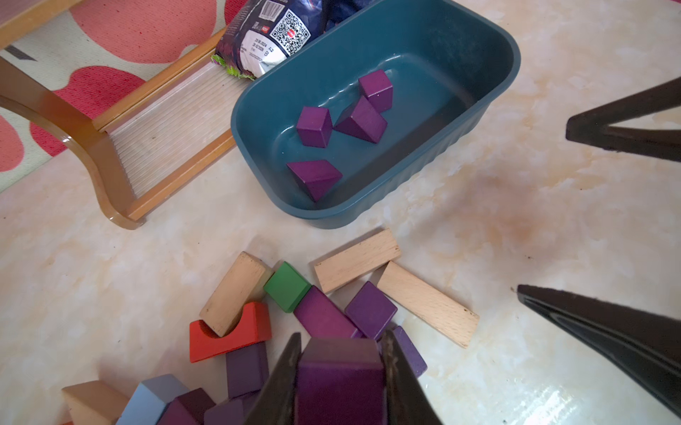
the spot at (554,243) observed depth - 20.0 centimeters
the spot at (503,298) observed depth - 19.1 centimeters
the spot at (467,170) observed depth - 23.6 centimeters
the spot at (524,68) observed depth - 26.8 centimeters
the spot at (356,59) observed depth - 26.8 centimeters
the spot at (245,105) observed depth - 23.2 centimeters
